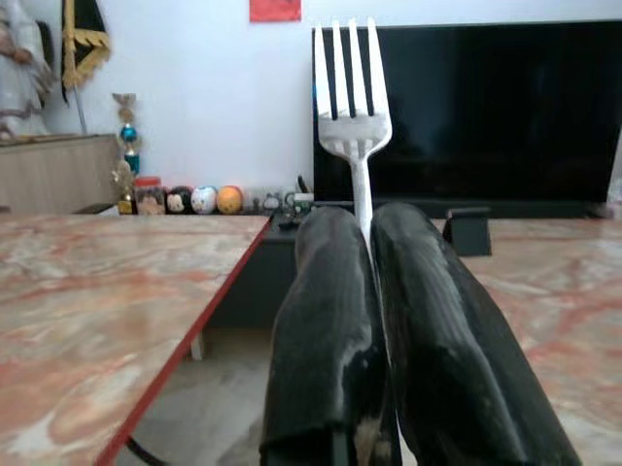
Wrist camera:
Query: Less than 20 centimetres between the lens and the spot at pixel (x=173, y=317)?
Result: no
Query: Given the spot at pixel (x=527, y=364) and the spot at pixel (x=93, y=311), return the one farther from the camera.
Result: the spot at pixel (x=93, y=311)
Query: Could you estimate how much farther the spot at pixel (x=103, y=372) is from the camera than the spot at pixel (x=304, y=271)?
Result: about 31.1 centimetres
